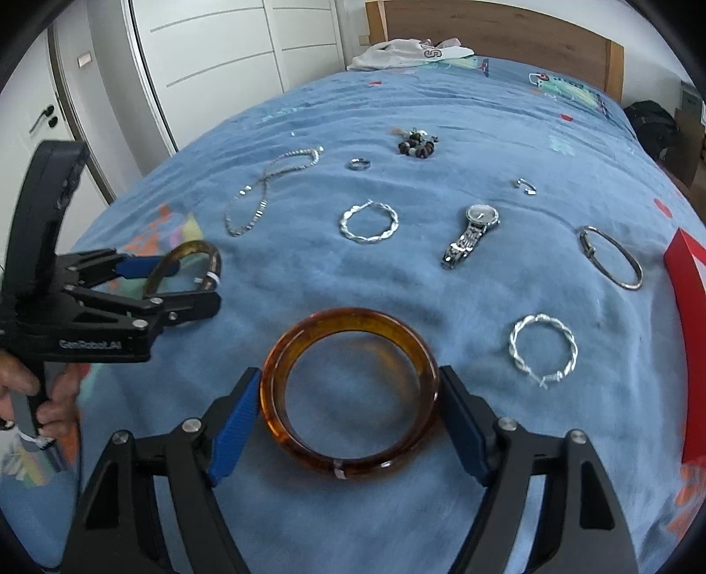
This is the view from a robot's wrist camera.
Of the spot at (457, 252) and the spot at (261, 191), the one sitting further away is the spot at (261, 191).
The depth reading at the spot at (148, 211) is 30 centimetres.
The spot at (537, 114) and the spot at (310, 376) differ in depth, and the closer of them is the spot at (310, 376).
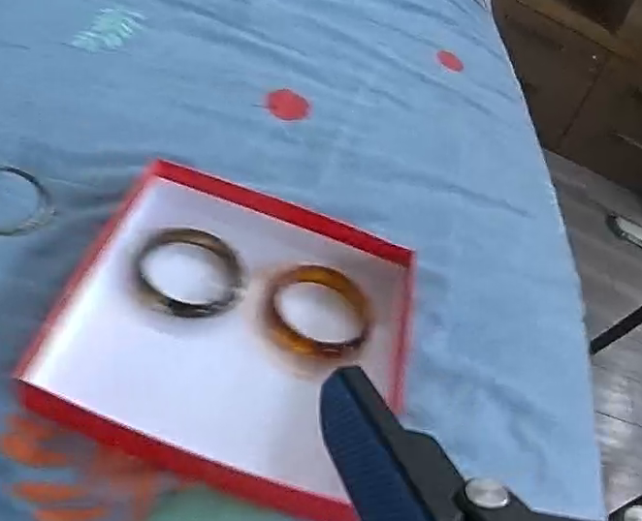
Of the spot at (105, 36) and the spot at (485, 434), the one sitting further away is the spot at (105, 36).
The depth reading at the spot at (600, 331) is 132 centimetres.
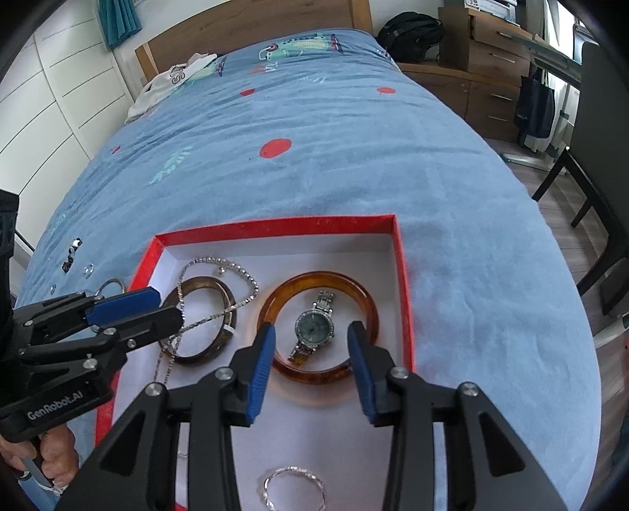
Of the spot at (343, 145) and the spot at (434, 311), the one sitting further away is the spot at (343, 145).
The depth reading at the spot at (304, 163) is 25 centimetres.
